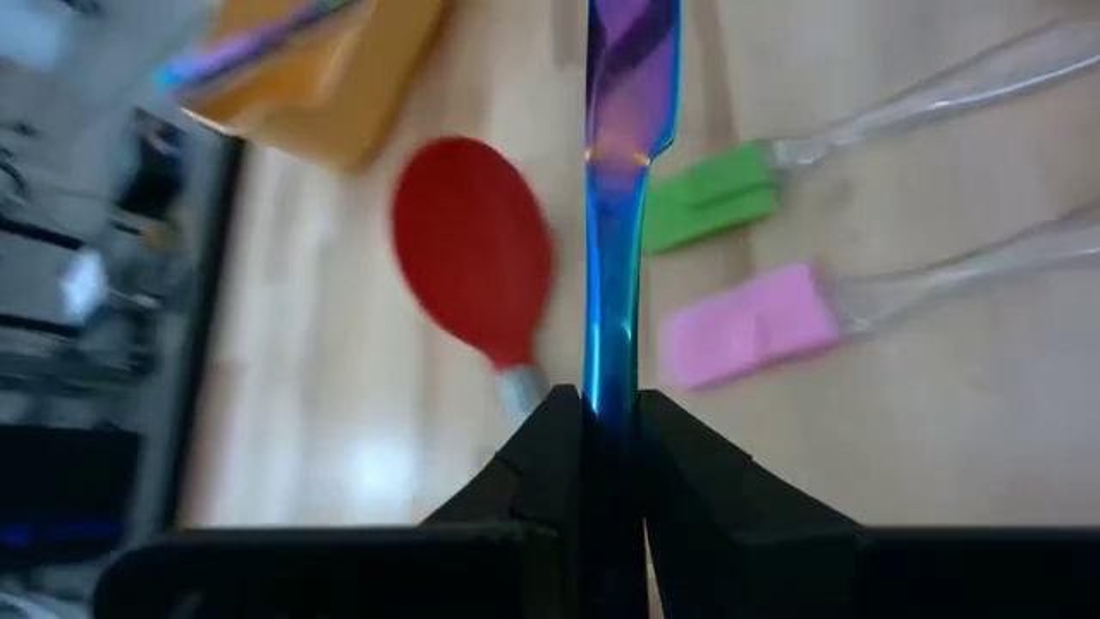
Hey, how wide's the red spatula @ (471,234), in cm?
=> 6.6 centimeters
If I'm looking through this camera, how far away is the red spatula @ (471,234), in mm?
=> 255 millimeters
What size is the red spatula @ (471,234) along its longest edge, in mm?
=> 102 millimeters
